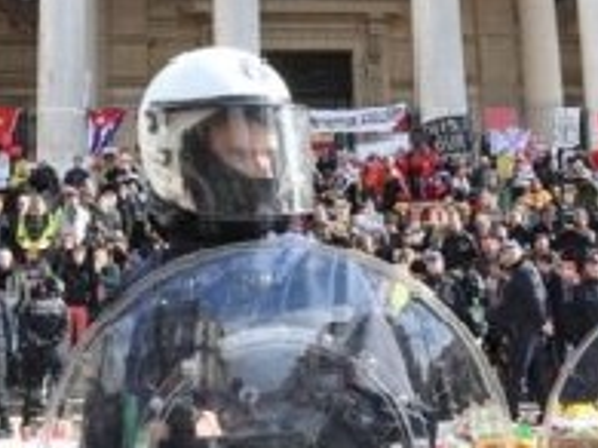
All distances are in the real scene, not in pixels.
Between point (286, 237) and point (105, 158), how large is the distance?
15.5 m

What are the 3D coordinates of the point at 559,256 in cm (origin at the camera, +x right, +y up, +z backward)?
(299, -36, -1279)

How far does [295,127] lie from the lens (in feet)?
8.99

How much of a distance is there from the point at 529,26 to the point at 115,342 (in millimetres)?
23365

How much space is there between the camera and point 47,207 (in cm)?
1426

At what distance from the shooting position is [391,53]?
27262mm

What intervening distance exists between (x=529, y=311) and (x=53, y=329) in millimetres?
4623

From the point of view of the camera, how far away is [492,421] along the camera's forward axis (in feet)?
7.58

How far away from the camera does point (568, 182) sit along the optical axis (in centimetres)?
1684

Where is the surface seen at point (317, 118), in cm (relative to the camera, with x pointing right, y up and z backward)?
(33, 193, -2019)

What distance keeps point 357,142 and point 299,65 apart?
341 inches

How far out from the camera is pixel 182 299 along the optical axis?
2.22 m

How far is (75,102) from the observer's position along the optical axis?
1970 centimetres

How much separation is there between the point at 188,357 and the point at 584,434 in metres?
0.86

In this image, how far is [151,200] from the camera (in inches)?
113

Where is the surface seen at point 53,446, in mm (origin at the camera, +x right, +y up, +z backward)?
(-492, -444, -2249)

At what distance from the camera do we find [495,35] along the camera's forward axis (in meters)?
26.8

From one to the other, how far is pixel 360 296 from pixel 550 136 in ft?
67.1
